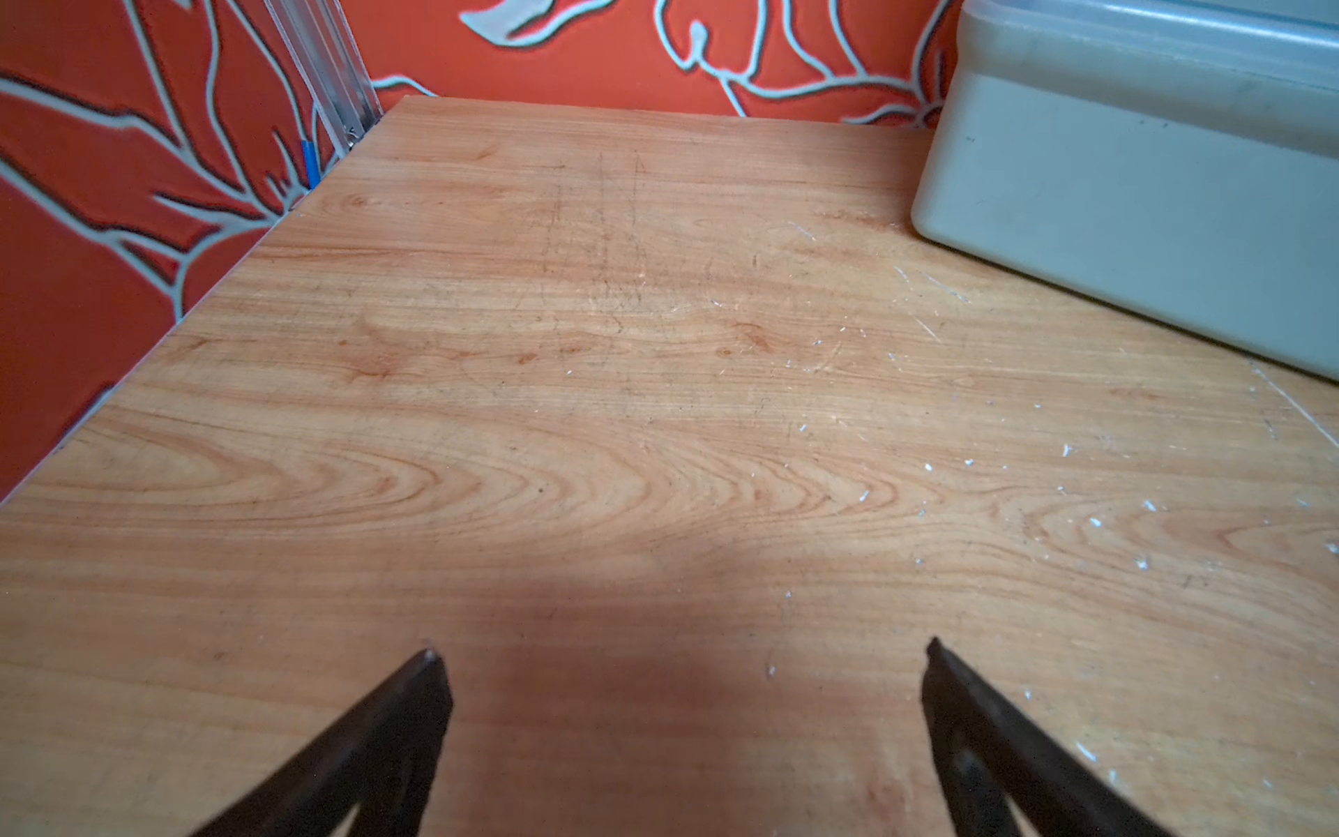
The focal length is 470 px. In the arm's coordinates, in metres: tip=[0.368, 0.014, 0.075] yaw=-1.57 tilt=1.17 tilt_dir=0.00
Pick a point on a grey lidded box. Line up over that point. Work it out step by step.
Grey lidded box: at (1131, 182)
Spot straight below the gripper: (675, 723)
Offset right in the image ≈ 0.214 m
Offset up in the image ≈ 0.197 m
Image right, in the arm's axes = (cos(yaw), sin(yaw)) = (cos(-1.57), sin(-1.57)) = (0.001, -1.000)
Image up, in the arm's axes = (-sin(yaw), cos(yaw)) = (1.000, 0.001)
Move = offset right × image right + offset up × image up = 0.214 × (0.001, -1.000) + 0.197 × (1.000, 0.001) = (0.197, -0.214) m
New position = tip + move = (0.368, 0.014) + (0.197, -0.214) = (0.565, -0.200) m
Length of the move = √(0.197² + (-0.214)²) = 0.291 m
Lined up to begin with (within 0.02 m)? 0.291 ≥ 0.02, so no
